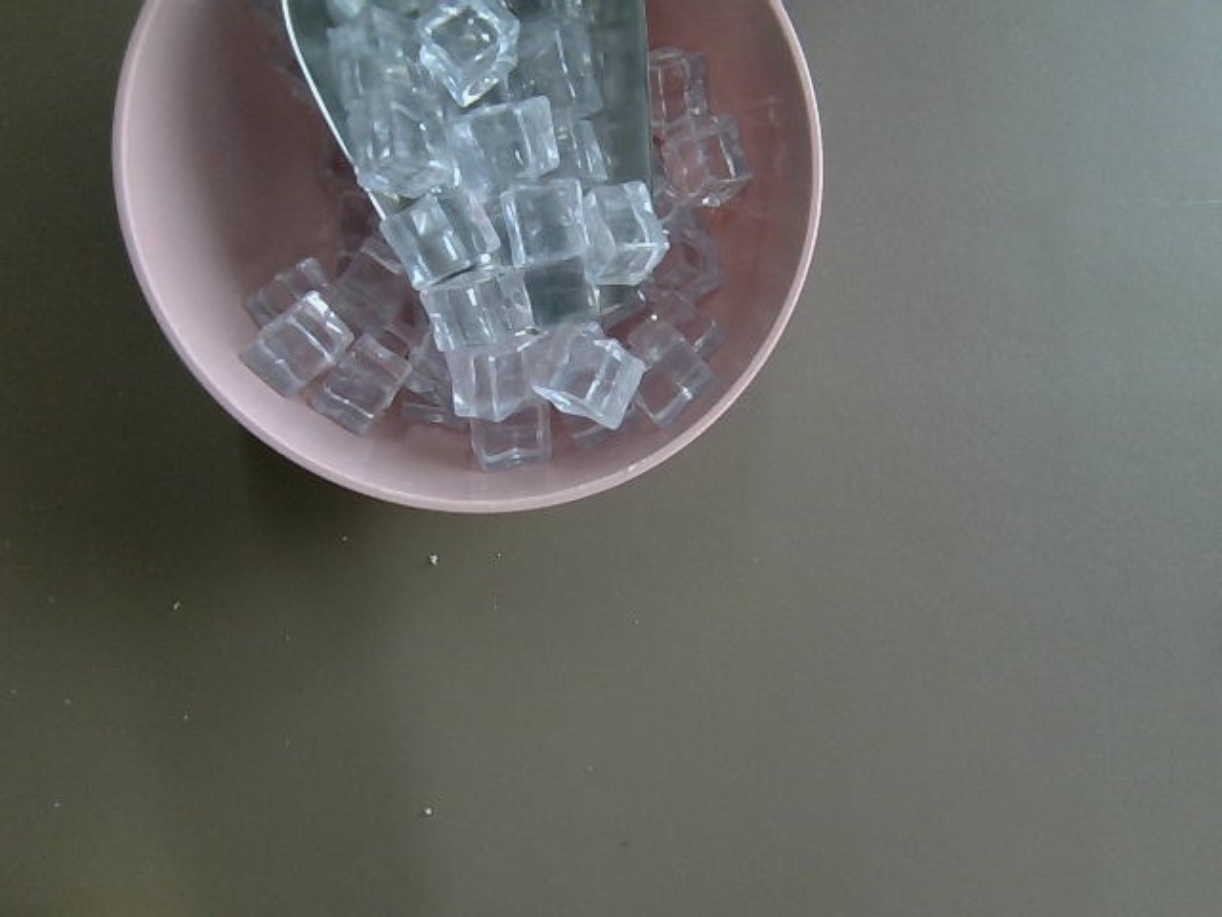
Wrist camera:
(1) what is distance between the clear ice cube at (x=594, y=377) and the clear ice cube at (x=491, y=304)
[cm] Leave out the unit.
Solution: 4.0
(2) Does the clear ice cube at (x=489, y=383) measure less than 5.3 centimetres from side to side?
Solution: Yes
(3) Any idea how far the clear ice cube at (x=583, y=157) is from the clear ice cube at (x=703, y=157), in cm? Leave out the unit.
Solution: 5.1
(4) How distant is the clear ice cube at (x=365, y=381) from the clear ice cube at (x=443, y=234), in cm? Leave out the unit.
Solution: 5.9
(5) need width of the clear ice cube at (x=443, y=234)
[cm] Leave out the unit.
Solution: 2.8
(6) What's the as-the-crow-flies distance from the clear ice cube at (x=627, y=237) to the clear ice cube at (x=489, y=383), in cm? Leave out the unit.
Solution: 6.0
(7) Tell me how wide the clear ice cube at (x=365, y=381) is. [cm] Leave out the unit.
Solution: 2.0
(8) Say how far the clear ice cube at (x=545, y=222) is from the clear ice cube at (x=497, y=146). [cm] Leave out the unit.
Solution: 2.6
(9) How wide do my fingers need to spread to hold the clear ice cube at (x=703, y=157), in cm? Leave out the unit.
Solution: 2.6
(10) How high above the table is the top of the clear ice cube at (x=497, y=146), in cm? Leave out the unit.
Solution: 9.8
